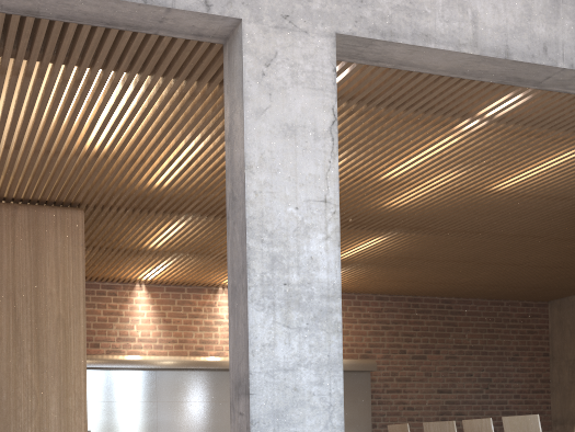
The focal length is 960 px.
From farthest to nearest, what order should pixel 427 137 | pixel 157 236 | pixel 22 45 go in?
pixel 157 236 → pixel 427 137 → pixel 22 45

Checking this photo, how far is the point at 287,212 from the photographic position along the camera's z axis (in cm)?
513

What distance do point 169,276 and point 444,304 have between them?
437cm

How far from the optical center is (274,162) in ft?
16.9

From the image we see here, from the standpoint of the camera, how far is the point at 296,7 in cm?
541

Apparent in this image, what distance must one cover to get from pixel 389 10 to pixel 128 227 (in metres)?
4.78

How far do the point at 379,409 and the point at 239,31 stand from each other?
9.27 metres

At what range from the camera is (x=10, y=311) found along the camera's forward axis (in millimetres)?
8291

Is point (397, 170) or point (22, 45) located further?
point (397, 170)

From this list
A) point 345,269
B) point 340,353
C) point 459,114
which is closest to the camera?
point 340,353

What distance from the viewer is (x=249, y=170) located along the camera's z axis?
5.10 m

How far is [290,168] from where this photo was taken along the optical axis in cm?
519

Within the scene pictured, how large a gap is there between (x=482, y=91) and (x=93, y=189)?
3540 millimetres

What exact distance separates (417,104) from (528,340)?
918 centimetres

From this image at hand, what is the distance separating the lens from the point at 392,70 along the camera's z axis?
236 inches

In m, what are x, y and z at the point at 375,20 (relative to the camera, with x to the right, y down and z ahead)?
(0.48, -1.03, 5.57)

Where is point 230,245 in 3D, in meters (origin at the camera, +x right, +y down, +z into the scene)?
(-0.31, 0.16, 5.26)

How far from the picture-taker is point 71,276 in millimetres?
8557

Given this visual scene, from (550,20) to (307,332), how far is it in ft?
8.07

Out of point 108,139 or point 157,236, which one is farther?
point 157,236

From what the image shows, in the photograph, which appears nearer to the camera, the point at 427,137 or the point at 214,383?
the point at 427,137

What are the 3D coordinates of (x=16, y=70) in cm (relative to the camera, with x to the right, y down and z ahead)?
(-156, -81, 589)

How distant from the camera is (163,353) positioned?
1273 centimetres
